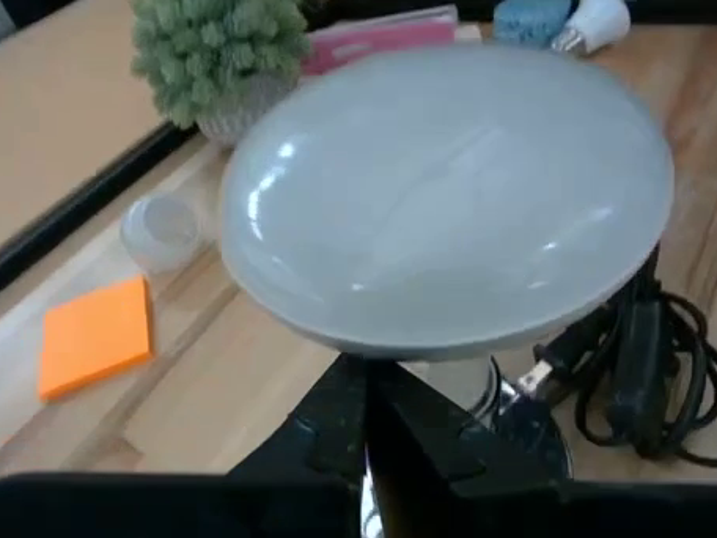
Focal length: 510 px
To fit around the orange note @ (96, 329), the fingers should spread 7.6cm.
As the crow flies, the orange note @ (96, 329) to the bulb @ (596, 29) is 44.8cm.
